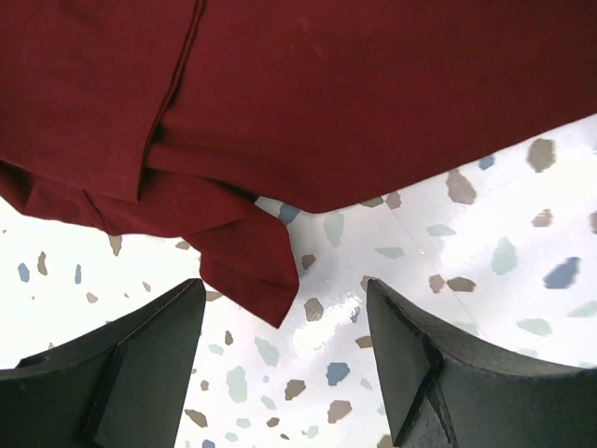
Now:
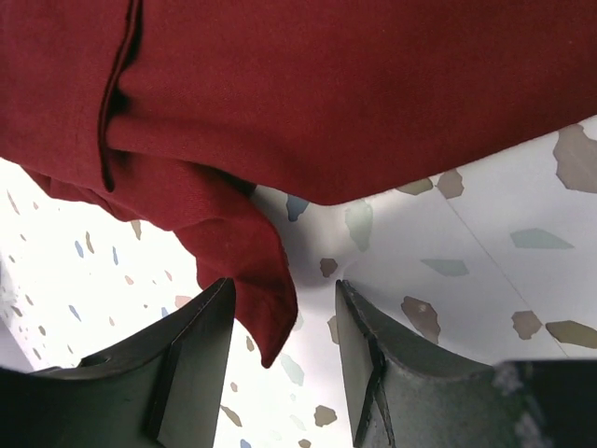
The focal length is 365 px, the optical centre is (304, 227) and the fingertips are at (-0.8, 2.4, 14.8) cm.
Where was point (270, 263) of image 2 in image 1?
[277, 257]
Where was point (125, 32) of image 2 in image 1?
[170, 84]
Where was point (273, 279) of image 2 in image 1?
[278, 269]
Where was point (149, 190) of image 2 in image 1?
[167, 203]
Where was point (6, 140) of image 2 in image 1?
[32, 153]
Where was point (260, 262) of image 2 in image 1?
[268, 256]
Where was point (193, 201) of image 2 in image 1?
[212, 210]
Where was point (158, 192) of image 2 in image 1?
[176, 204]
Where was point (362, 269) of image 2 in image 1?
[335, 260]
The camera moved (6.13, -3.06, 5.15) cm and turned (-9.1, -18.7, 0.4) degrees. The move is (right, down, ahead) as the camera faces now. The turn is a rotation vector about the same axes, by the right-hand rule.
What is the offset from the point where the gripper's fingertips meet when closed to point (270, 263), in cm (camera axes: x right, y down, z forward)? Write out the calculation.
Same point in image 1: (277, 257)
Lens distortion: small
Without the rotation = (277, 257) rotated by (9.1, 18.7, -0.4) degrees = (398, 198)
Disparity in x = 398 - 270 = 128 px
Pixels from centre = 398 - 304 = 94 px
Depth = (focal length * move right - pixels from centre * move ahead) / disparity = (365 * 6.13 - 94 * 5.15) / 128 = (2237.45 - 484.1) / 128 = 1753.35 / 128 = 13.7 cm
Right of the camera = (x - centre x) * depth / focal length = (270 - 304) * 13.7 / 365 = -1.3 cm
Down from the camera = (y - centre y) * depth / focal length = (263 - 227) * 13.7 / 365 = 1.4 cm
From the fingertips = (right, down, depth) - fingertips = (-1.3, 1.4, 13.7) - (-0.8, 2.4, 14.8) = (-0.5, -1.0, -1.1) cm
Between the fingers? maybe
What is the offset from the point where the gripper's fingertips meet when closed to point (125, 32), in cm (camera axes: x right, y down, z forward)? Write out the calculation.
Same point in image 1: (170, 84)
Lens distortion: small
Without the rotation = (170, 84) rotated by (9.1, 18.7, -0.4) degrees = (289, 24)
Disparity in x = 289 - 125 = 164 px
Pixels from centre = 289 - 304 = -15 px
Depth = (focal length * move right - pixels from centre * move ahead) / disparity = (365 * 6.13 - (-15) * 5.15) / 164 = (2237.45 - (-77.25)) / 164 = 2314.7 / 164 = 14.1 cm
Right of the camera = (x - centre x) * depth / focal length = (125 - 304) * 14.1 / 365 = -6.9 cm
Down from the camera = (y - centre y) * depth / focal length = (32 - 227) * 14.1 / 365 = -7.5 cm
From the fingertips = (right, down, depth) - fingertips = (-6.9, -7.5, 14.1) - (-0.8, 2.4, 14.8) = (-6.1, -9.9, -0.7) cm
Between the fingers? no
